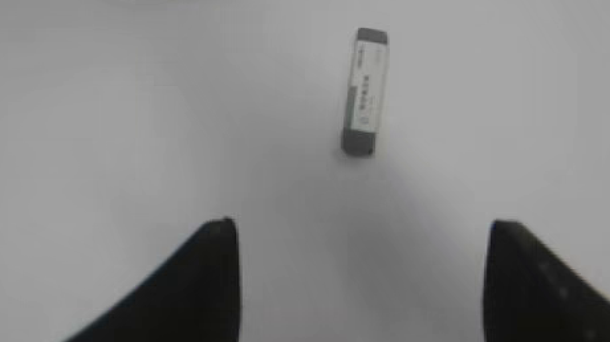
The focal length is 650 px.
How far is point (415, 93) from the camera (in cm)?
32.6
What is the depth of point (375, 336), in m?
0.292
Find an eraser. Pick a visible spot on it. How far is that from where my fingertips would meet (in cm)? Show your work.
Where the fingertips would meet: pixel (363, 286), depth ≈ 12.0 cm
Eraser: pixel (369, 69), depth ≈ 31.4 cm
Ahead = object depth − fingertip depth = 31.4 − 12.0 = 19.4 cm
Right of the fingertips ≈ 0.7 cm
Down from the fingertips ≈ -4.7 cm
Distance = √(ahead² + right² + down²) = √(19.4² + 0.7² + (-4.7)²) = 20.0 cm
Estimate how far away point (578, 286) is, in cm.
9.2
